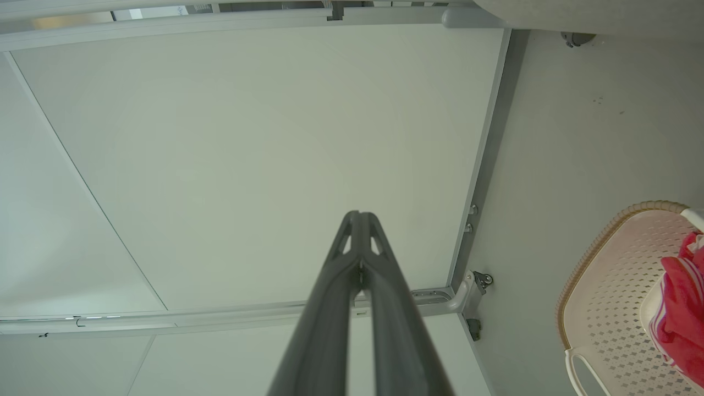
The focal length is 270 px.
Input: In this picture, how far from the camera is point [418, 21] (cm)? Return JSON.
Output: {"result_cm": 63.2}
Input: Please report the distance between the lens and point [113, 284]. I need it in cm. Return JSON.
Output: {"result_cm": 103.0}
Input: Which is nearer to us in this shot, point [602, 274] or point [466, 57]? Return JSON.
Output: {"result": "point [602, 274]"}
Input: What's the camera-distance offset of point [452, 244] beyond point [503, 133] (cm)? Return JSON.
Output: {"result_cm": 23.0}
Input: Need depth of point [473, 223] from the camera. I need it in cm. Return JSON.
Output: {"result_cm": 105.8}
